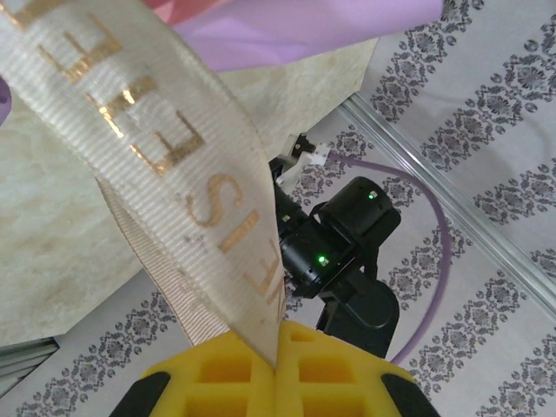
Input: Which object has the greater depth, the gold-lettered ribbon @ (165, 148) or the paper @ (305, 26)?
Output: The paper.
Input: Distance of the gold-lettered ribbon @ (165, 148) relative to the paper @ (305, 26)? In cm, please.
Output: Approximately 12.4 centimeters.
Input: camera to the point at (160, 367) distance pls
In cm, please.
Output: Approximately 6.6 centimeters.
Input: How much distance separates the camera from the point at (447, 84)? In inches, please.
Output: Approximately 19.8 inches.
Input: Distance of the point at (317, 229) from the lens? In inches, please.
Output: Approximately 13.7 inches.
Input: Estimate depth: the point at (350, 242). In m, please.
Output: Approximately 0.345 meters.
